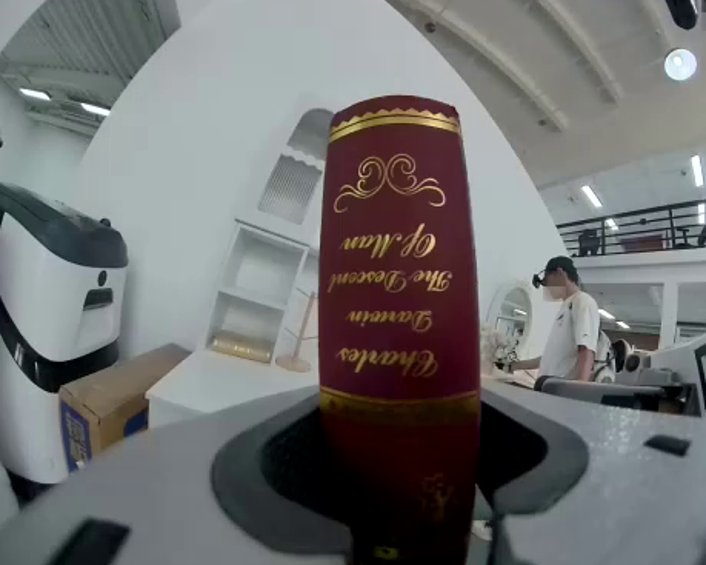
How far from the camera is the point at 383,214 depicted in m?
0.071

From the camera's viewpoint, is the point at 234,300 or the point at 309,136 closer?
the point at 309,136

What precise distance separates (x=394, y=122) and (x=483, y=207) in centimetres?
167.2

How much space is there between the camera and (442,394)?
0.064 m

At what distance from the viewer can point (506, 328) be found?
1.505 meters

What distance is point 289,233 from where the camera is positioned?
2.812ft

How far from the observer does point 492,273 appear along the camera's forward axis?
1.442m

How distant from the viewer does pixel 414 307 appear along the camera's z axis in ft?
0.218

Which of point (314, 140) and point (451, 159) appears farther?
point (314, 140)

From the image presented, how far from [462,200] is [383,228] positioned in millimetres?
31

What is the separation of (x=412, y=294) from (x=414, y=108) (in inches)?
2.78

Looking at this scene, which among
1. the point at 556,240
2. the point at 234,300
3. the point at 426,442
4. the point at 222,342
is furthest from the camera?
the point at 556,240

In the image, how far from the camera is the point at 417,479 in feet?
0.212

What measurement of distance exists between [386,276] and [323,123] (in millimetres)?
1058

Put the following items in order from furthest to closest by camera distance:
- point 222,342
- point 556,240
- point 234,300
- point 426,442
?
point 556,240 > point 234,300 > point 222,342 > point 426,442

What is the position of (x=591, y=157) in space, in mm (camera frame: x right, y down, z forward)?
(4875, -2647, 2907)

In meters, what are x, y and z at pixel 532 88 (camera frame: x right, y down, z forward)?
(3.474, -3.999, 2.926)

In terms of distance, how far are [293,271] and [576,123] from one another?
6173mm

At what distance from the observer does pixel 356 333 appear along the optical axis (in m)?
0.074

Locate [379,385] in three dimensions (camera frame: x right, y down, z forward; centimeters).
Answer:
(0.7, 3.2, 6.9)

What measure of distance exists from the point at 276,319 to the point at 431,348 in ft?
3.637

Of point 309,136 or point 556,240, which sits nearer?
point 309,136

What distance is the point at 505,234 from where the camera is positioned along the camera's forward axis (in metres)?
1.477
